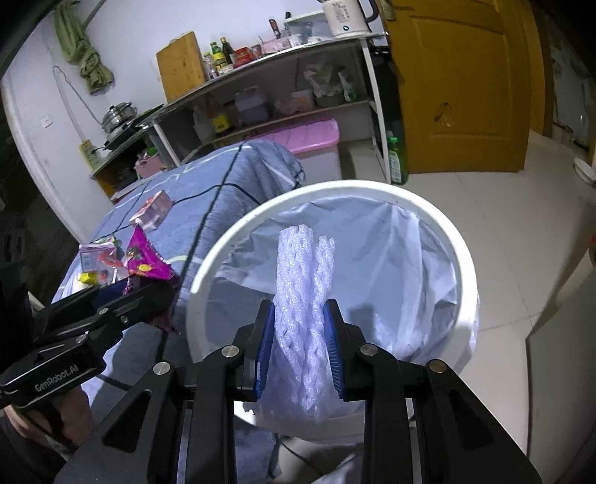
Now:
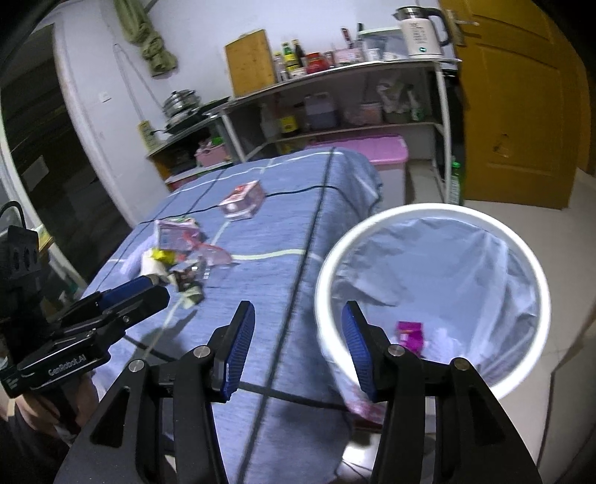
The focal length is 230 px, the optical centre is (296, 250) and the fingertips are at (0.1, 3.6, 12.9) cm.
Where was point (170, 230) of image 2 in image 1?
[89, 253]
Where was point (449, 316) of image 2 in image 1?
[370, 305]
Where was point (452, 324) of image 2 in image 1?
[375, 312]
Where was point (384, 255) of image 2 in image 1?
[276, 248]
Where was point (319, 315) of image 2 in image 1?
[189, 322]
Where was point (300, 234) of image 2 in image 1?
[188, 239]
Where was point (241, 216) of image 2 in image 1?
[149, 229]
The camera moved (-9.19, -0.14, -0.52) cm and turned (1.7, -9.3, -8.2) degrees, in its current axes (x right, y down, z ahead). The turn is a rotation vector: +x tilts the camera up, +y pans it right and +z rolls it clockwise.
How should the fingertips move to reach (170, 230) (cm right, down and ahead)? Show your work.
Match in image 1: (89, 253)
Lens distortion: too large to triangulate
Estimated depth ≈ 30.7 cm
Right of the camera ≈ -19.0 cm
Down from the camera ≈ -3.0 cm
Offset = (right, down, depth) − fingertips = (-19.0, -3.0, 30.7) − (0.1, 3.6, 12.9) = (-19.1, -6.6, 17.8) cm
Is that point where the fingertips would close? no
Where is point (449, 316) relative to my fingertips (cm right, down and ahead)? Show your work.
Match in image 1: (370, 305)
Lens distortion: too large to triangulate
Estimated depth ≈ 26.6 cm
Right of the camera ≈ 21.9 cm
Down from the camera ≈ 9.5 cm
Offset = (right, down, depth) − fingertips = (21.9, 9.5, 26.6) − (0.1, 3.6, 12.9) = (21.8, 5.9, 13.7) cm
Is that point where the fingertips would close? no
